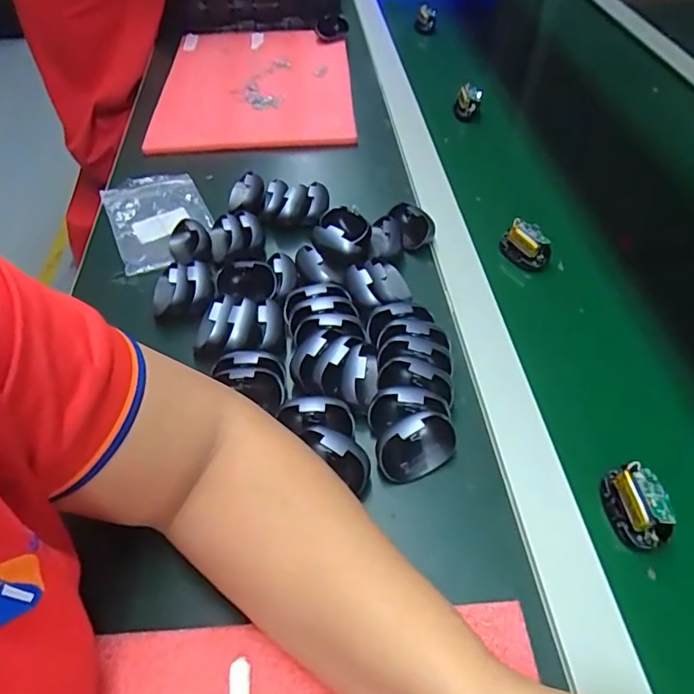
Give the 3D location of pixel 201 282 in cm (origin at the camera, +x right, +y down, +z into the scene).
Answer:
(-12.9, -5.7, 47.0)

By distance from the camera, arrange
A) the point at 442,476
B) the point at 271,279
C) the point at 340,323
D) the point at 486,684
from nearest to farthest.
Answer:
the point at 486,684
the point at 442,476
the point at 340,323
the point at 271,279

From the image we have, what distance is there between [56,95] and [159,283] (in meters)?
0.69

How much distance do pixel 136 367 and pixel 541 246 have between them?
387 mm

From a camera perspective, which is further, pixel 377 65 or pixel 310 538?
pixel 377 65

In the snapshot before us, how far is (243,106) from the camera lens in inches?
29.49

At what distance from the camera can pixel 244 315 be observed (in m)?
0.44

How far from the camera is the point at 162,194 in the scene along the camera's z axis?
1.938 feet

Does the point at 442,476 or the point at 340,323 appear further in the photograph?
the point at 340,323

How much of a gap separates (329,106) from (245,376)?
1.534ft

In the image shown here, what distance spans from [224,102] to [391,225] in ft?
1.41

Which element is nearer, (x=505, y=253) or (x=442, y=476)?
(x=442, y=476)

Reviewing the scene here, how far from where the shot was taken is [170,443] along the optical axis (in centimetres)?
29.1

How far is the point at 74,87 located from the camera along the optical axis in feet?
3.02

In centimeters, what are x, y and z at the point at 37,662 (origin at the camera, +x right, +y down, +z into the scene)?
(-12.4, 12.7, 21.3)

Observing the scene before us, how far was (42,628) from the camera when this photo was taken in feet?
0.72

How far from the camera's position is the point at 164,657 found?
29.4 centimetres

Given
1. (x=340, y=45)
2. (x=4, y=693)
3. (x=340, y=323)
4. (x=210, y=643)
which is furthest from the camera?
(x=340, y=45)

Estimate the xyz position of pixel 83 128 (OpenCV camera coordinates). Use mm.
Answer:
(-466, -388, 939)

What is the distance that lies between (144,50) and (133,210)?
0.46 m

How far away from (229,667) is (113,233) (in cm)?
43.5

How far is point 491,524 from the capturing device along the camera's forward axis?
351 mm

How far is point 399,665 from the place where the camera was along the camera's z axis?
242mm
